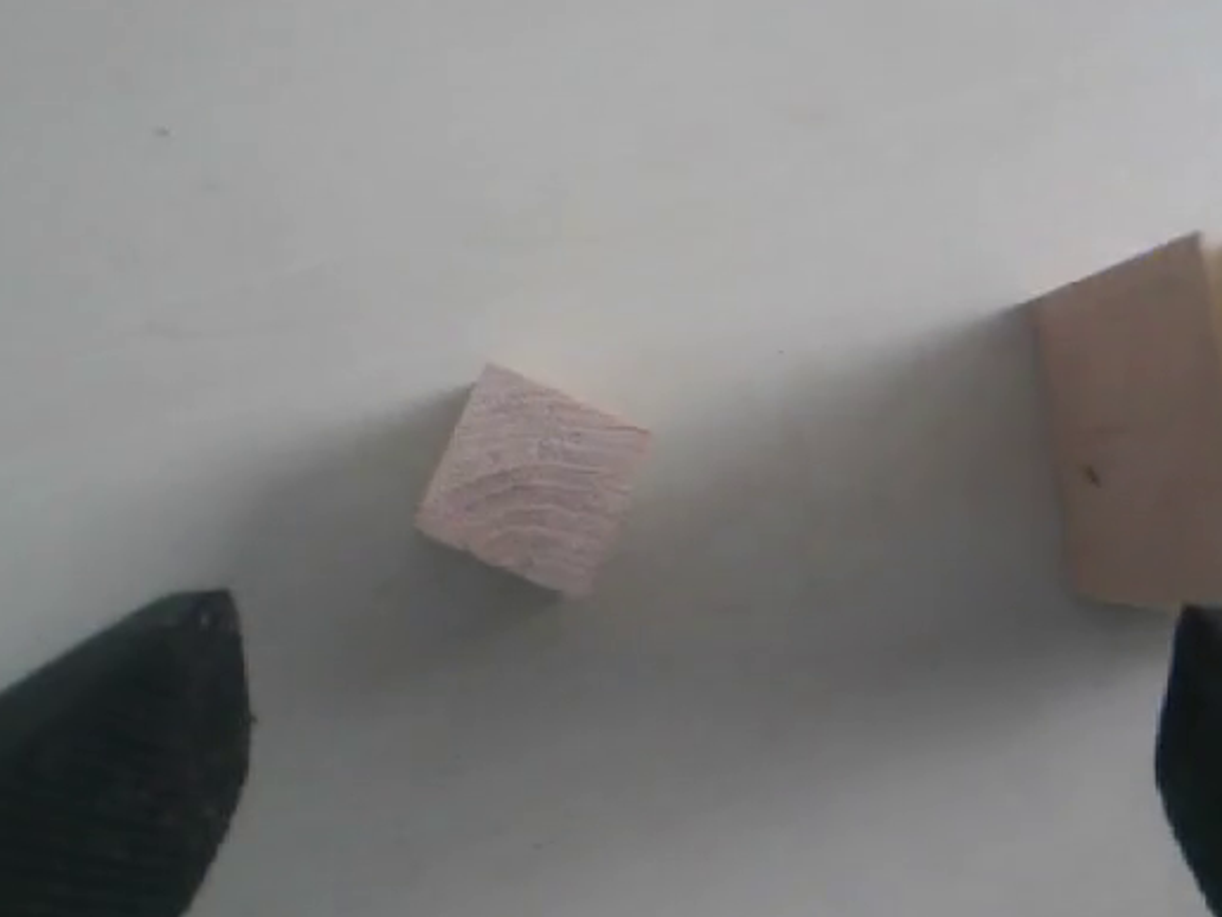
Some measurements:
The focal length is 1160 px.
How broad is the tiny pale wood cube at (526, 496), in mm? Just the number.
38
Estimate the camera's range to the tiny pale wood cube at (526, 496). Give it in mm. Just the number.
237
